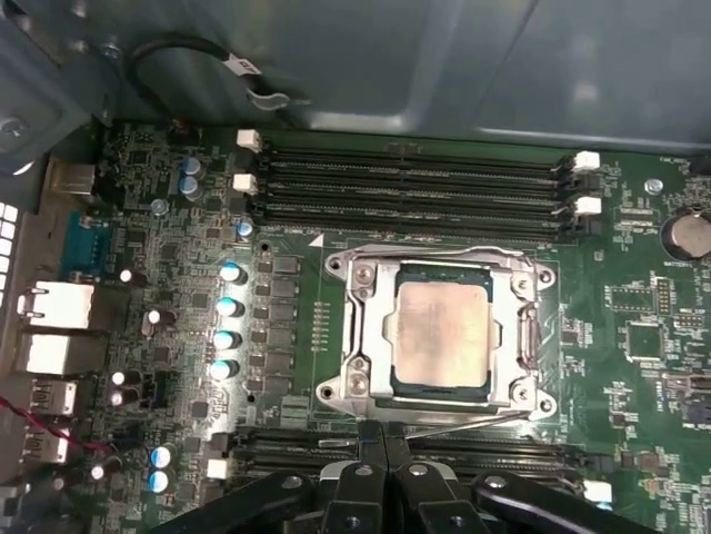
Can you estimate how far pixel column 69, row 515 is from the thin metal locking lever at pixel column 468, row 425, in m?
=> Estimated: 0.17 m.
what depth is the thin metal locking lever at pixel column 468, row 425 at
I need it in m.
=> I'd estimate 0.19 m.
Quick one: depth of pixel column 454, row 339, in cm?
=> Approximately 18 cm.
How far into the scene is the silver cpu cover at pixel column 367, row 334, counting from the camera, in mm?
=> About 187 mm from the camera.
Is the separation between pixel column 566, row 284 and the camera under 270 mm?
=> Yep.
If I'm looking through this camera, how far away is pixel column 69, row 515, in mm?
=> It's about 177 mm away.
